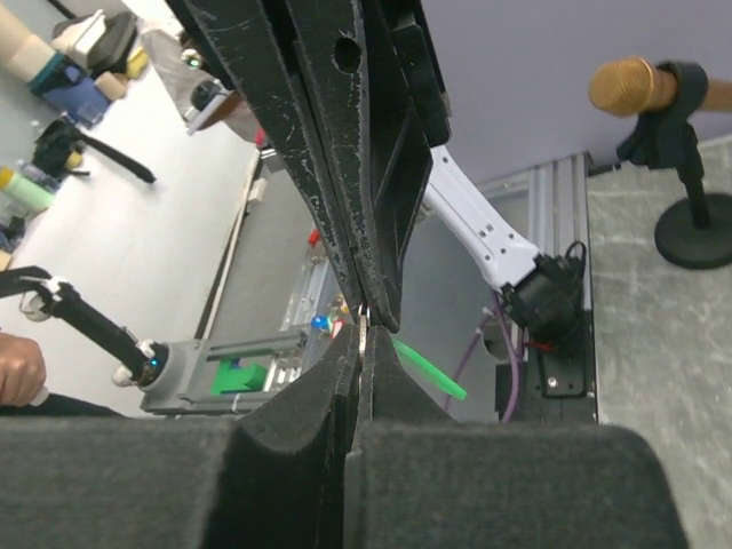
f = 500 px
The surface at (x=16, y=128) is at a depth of 2.383 metres.
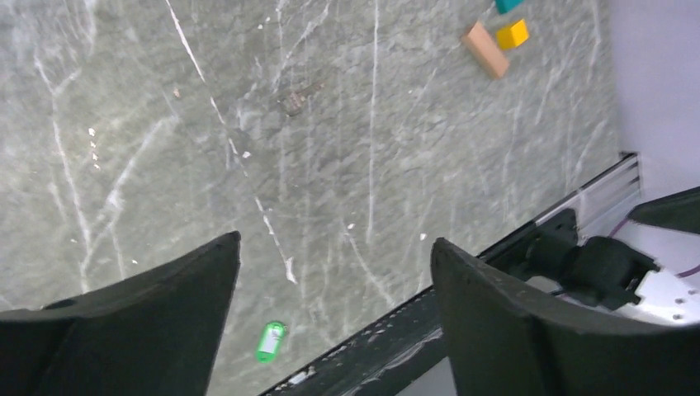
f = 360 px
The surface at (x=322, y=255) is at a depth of 0.407 metres.
